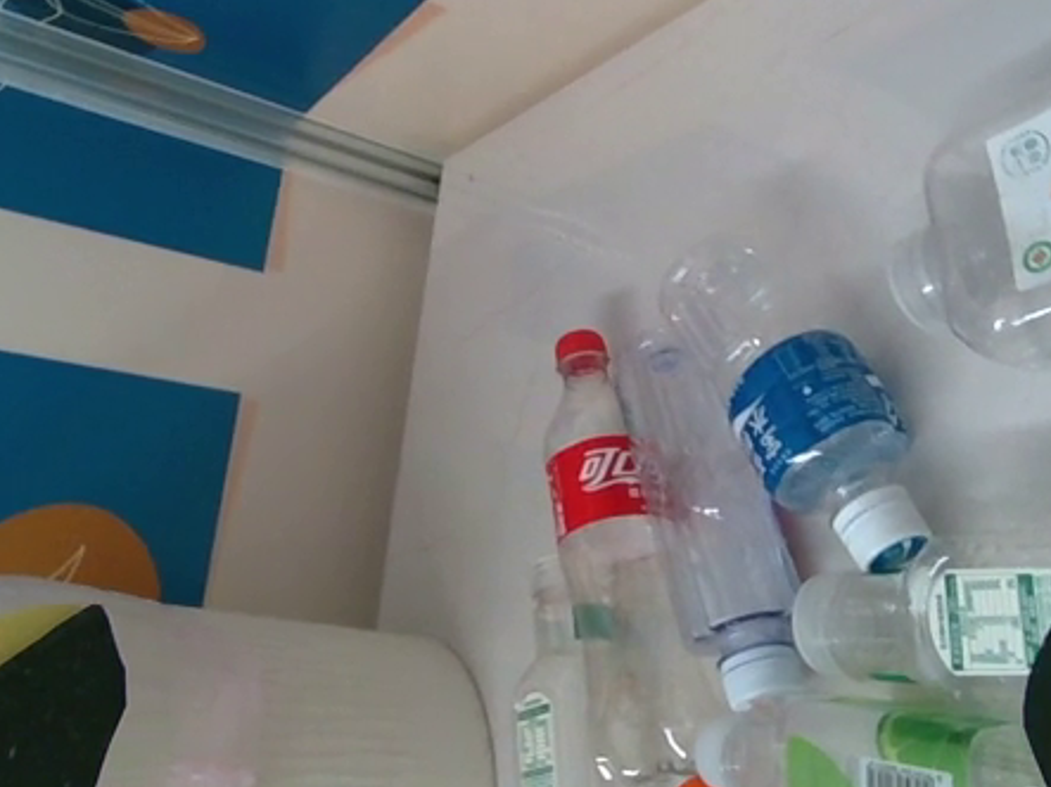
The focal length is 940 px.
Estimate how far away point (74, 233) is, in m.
0.736
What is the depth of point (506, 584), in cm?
61.5
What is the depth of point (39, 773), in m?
0.082
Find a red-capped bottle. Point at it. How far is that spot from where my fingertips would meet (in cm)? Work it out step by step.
Where the fingertips would meet: at (573, 653), depth ~ 9.4 cm
Red-capped bottle: at (601, 489), depth ~ 46.5 cm
Ahead = object depth - fingertip depth = 46.5 - 9.4 = 37.1 cm
Right of the fingertips ~ 1.9 cm
Down from the fingertips ~ 5.1 cm
Straight-line distance = sqrt(ahead**2 + right**2 + down**2) = sqrt(37.1**2 + 1.9**2 + 5.1**2) = 37.5 cm
